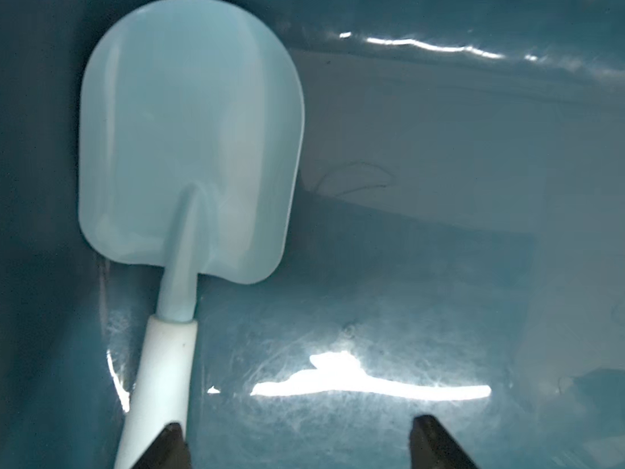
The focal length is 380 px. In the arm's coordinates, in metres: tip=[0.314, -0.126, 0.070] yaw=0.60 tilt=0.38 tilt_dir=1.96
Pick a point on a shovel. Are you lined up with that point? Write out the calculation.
Shovel: pixel (190, 107)
Spot straight below the gripper: (289, 341)
Gap right in the picture ≈ -0.032 m
Gap up in the picture ≈ 0.080 m
Picture right, in the arm's axes = (cos(yaw), sin(yaw)) = (cos(0.60), sin(0.60)) = (0.825, 0.565)
Picture up, in the arm's axes = (-sin(yaw), cos(yaw)) = (-0.565, 0.825)
Move = gap right · picture right + gap up · picture up = -0.032 · (0.825, 0.565) + 0.080 · (-0.565, 0.825) = (-0.072, 0.048) m
Target = tip + move = (0.314, -0.126) + (-0.072, 0.048) = (0.242, -0.078) m
Length of the move = √((-0.072)² + 0.048²) = 0.087 m
Lined up (within 0.02 m)? 0.087 ≥ 0.02, so no
